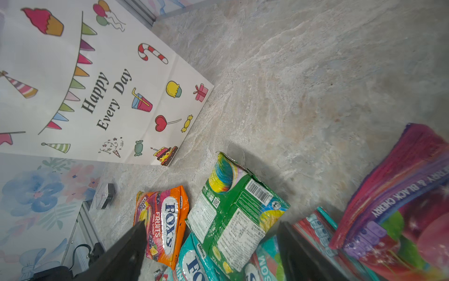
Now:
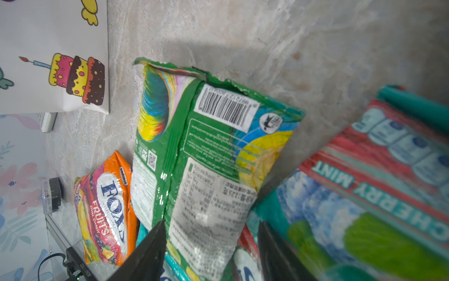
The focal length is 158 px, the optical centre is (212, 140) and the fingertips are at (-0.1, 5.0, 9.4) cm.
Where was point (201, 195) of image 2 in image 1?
[241, 227]
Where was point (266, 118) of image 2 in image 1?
[274, 203]
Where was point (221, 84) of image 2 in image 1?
[259, 182]
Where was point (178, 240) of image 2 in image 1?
[223, 246]
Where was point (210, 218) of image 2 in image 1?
[243, 238]
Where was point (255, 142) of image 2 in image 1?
[268, 211]
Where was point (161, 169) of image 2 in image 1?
[221, 208]
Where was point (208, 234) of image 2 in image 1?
[240, 246]
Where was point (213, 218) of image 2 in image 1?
[244, 239]
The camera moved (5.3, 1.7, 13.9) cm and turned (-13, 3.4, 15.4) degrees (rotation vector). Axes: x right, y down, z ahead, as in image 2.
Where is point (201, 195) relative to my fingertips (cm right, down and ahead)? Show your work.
Match in image 1: (241, 227)
Lens distortion: small
Corrected for the turn = (241, 227) rotated by (13, -3.4, -15.4) degrees = (245, 176)
Parallax in x = 245 - 201 = 44 px
Pixels from centre = 245 - 212 = 33 px
Depth = (focal length * move right - pixels from centre * move ahead) / parallax = (158 * 5.3 - 33 * 13.9) / 44 = (837.4 - 458.7) / 44 = 378.7 / 44 = 8.6 cm
Right of the camera: about -0.6 cm
Down from the camera: about 2.8 cm
Offset = (right, down, depth) - fingertips = (-0.6, 2.8, 8.6) - (-0.1, 5.0, 9.4) = (-0.5, -2.2, -0.8) cm
Would the fingertips close on that exact spot? no
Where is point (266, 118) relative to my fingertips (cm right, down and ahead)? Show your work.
Match in image 1: (274, 203)
Lens distortion: small, but non-square pixels can throw off triangulation
Depth: about 8.2 cm
Right of the camera = (x - centre x) * depth / focal length = (266 - 212) * 8.2 / 158 = 2.8 cm
Down from the camera = (y - centre y) * depth / focal length = (118 - 140) * 8.2 / 158 = -1.1 cm
Offset = (right, down, depth) - fingertips = (2.8, -1.1, 8.2) - (-0.1, 5.0, 9.4) = (2.9, -6.1, -1.2) cm
Would the fingertips close on that exact spot? no
